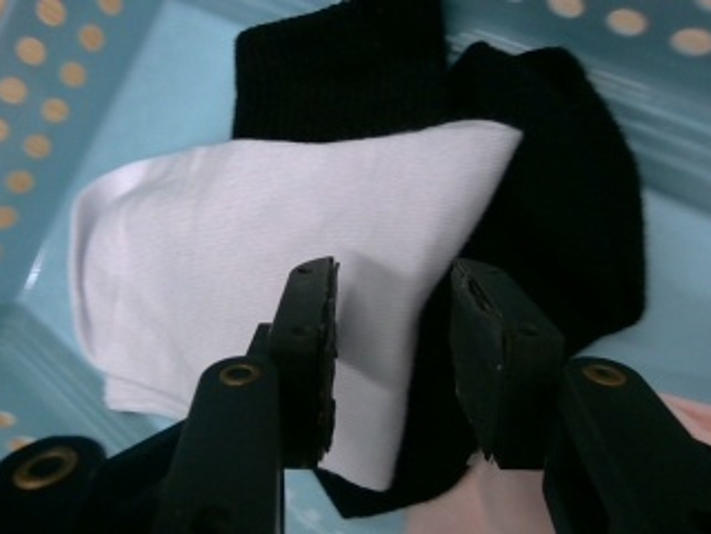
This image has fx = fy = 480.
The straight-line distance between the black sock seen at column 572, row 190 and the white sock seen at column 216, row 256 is nine centimetres.
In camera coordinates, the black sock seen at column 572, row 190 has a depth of eleven centimetres.
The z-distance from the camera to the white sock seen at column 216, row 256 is thirteen centimetres.
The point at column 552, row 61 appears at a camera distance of twelve centimetres.
